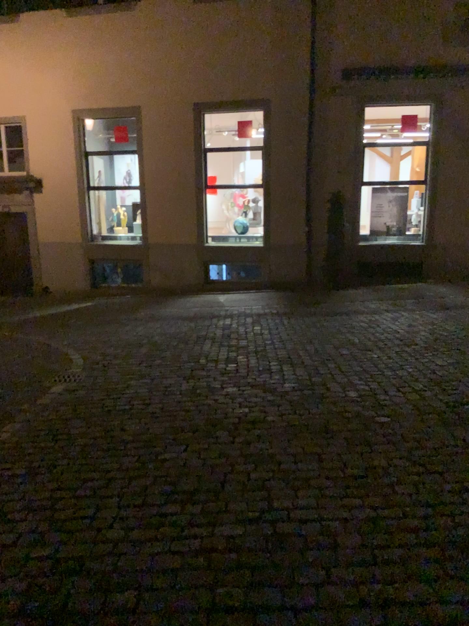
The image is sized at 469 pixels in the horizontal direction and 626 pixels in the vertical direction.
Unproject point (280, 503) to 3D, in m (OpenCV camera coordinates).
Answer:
(0.27, 1.11, 2.94)

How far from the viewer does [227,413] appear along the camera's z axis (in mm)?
4477

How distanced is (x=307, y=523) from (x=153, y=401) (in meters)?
2.46

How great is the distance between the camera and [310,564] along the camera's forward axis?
239 centimetres

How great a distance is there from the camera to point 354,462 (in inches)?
134

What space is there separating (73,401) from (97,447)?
48.0 inches

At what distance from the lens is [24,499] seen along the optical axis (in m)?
3.16

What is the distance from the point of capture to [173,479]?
10.9ft

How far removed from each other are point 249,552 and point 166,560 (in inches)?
15.6

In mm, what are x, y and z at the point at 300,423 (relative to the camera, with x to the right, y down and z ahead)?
(531, 926, 4148)

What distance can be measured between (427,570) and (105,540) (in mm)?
1557

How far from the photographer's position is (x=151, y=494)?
124 inches

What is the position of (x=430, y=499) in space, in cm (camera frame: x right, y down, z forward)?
(109, 107, 290)

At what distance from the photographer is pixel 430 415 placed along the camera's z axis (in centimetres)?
411

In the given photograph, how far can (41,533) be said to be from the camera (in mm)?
2775

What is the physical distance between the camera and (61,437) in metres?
4.12
